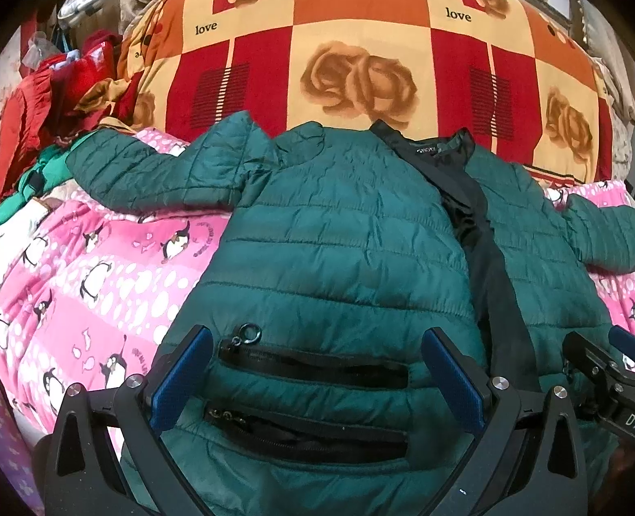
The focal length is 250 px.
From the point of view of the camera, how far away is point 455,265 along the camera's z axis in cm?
18.4

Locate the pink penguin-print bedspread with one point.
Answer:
(96, 288)

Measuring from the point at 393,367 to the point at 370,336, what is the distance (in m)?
0.024

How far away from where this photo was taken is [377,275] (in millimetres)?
173

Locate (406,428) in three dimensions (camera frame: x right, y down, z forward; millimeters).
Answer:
(47, 90, 105)

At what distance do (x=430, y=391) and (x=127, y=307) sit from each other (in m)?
0.246

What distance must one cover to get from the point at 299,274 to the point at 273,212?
0.072 metres

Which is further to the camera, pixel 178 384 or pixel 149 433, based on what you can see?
pixel 178 384

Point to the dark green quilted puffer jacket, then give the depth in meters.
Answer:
(341, 260), 0.182 meters

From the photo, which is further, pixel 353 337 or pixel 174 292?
pixel 174 292

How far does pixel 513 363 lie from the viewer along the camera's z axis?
121 mm

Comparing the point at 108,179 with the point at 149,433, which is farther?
the point at 108,179

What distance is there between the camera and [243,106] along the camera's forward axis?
0.390 m

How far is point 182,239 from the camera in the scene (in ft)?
0.753

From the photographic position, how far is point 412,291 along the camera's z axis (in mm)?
165

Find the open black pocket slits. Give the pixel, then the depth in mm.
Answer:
(316,368), 132 mm

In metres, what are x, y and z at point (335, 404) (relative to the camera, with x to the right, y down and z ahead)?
(0.010, 0.078, 0.118)

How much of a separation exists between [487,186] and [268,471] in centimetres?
40.5

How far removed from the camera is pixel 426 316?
15.1 cm

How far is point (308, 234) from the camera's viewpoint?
19.9 centimetres
